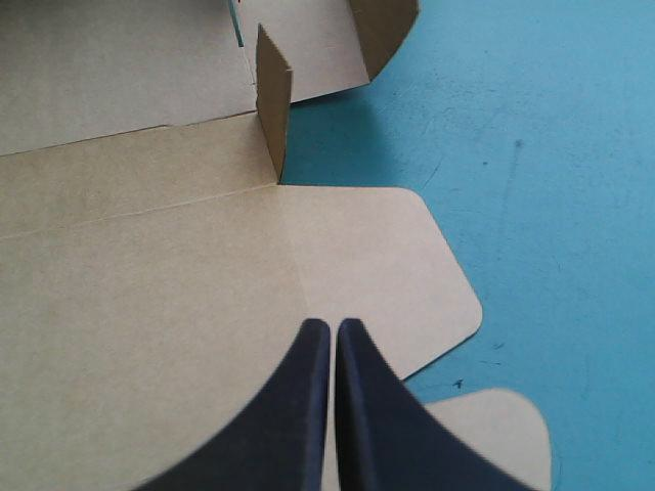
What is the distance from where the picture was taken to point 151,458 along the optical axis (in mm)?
241

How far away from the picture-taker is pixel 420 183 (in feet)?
1.21

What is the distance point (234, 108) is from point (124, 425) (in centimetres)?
25.6

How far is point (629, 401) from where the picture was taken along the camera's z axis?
0.26 metres

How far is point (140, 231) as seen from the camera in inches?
13.27

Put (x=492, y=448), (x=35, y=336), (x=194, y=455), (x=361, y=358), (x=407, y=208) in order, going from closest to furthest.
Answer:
(x=194, y=455) → (x=361, y=358) → (x=492, y=448) → (x=35, y=336) → (x=407, y=208)

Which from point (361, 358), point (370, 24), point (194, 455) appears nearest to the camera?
point (194, 455)

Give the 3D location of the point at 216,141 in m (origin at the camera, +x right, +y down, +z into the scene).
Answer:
(-0.086, -0.063, 0.396)

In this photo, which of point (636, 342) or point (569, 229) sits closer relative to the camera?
point (636, 342)

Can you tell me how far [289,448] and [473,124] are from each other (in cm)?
38.2

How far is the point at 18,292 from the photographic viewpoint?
307mm

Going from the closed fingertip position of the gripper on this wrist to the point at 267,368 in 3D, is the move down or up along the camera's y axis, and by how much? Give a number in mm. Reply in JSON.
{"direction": "down", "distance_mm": 47}

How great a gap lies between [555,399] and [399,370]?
78 mm

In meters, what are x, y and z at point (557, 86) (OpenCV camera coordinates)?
(0.203, -0.119, 0.447)

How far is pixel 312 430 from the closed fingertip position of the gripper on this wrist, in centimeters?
4.8

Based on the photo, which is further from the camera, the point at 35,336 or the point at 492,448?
the point at 35,336

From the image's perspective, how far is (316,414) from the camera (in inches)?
3.14

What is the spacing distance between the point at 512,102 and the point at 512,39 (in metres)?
0.11

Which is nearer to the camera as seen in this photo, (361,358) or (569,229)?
(361,358)

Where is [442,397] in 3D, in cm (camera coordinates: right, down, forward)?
(6.0, 9.0, 26.0)

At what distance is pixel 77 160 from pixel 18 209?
55 millimetres

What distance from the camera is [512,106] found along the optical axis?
1.405 feet

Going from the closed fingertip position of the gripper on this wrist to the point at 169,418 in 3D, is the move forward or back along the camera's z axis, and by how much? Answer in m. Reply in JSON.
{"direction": "forward", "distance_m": 0.132}

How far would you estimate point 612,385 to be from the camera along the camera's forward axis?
0.863ft

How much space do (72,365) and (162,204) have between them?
0.12 meters

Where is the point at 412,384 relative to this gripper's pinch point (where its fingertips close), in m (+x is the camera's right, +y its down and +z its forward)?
(0.044, 0.053, 0.142)

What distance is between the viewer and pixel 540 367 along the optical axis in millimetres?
270
